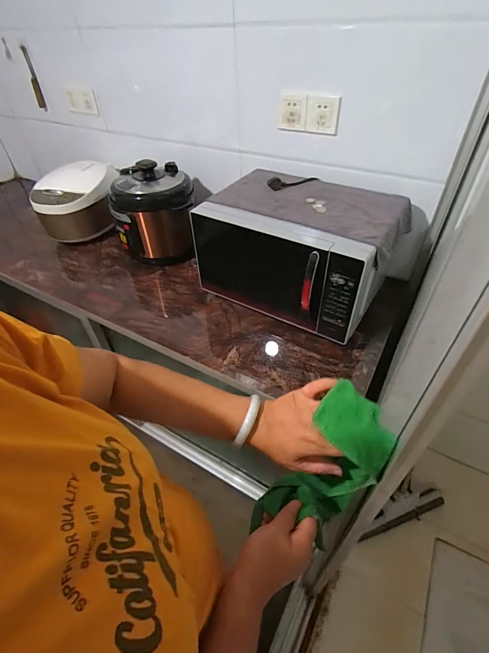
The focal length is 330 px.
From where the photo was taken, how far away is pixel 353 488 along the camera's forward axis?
459 mm

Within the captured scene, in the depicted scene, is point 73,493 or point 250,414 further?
point 250,414

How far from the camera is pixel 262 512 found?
43.2 centimetres

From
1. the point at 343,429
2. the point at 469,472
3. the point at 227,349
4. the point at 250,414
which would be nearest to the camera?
the point at 343,429

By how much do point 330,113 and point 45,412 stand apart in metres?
0.919

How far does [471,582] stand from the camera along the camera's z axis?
3.719 feet

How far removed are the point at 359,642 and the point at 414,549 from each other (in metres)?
0.355

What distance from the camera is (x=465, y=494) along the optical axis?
4.218ft

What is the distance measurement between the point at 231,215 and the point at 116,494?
0.671 metres

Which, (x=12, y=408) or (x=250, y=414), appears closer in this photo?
(x=12, y=408)

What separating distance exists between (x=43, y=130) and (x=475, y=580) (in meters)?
2.440

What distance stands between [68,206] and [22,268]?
26.8 centimetres

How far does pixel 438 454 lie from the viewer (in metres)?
1.380

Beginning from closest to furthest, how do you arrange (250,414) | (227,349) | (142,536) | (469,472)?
(142,536) → (250,414) → (227,349) → (469,472)

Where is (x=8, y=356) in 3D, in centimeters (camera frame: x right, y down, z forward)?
(-18.9, 2.4, 26.8)

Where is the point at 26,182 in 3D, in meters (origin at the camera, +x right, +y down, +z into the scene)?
(-1.176, -0.775, 1.793)

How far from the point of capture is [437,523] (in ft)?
4.109

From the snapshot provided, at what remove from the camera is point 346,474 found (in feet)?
1.483

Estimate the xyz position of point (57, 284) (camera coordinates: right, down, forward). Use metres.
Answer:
(-0.622, -0.139, 1.110)

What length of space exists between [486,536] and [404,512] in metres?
0.317

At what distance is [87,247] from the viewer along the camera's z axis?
1261 mm

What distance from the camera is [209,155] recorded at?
1122 mm
